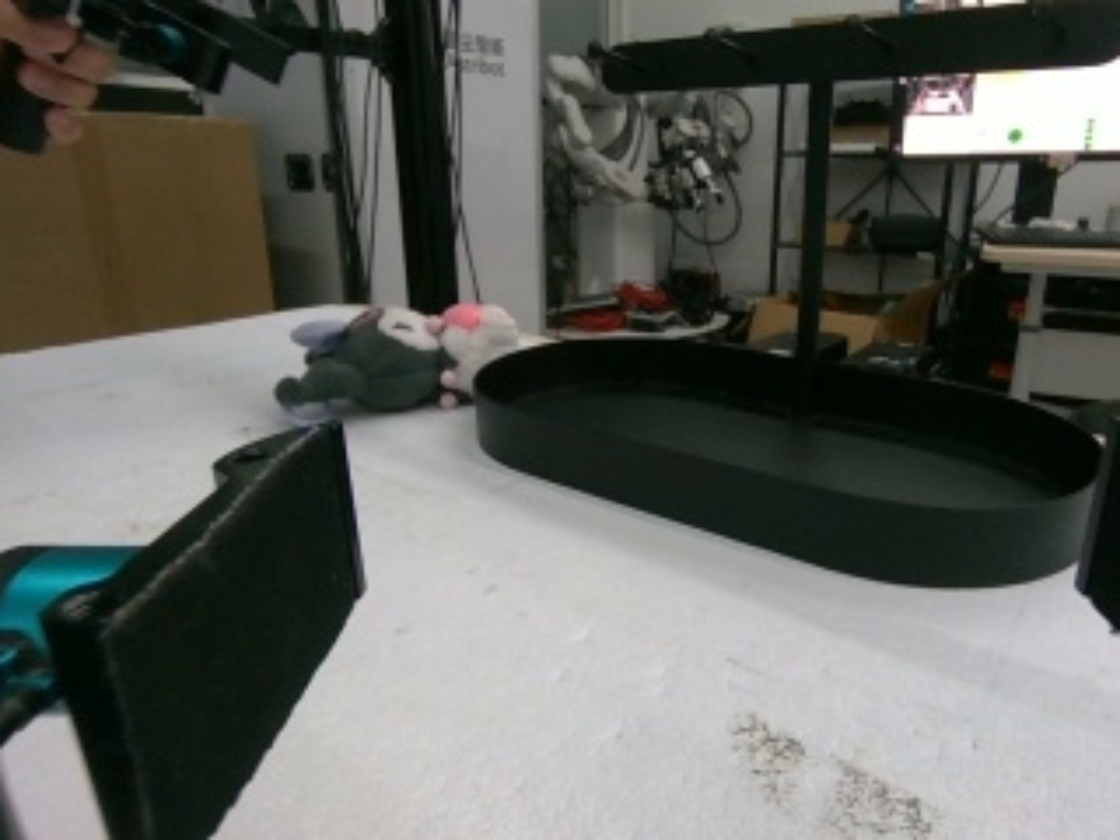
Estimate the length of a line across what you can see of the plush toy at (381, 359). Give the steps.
Actual size ≈ 6.8 cm
Edges: (310, 367), (442, 354)
Size in the image = √((442 - 310)² + (367 - 354)²) = 133 px
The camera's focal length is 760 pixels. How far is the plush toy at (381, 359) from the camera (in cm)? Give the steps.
Depth = focal length · actual size / size in the image = 760 · 6.8 / 133 = 38.9 cm
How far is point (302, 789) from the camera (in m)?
0.172
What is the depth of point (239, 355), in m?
0.555
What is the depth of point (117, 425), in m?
0.408
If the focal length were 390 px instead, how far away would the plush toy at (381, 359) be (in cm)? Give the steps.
Depth = focal length · actual size / size in the image = 390 · 6.8 / 133 = 19.9 cm
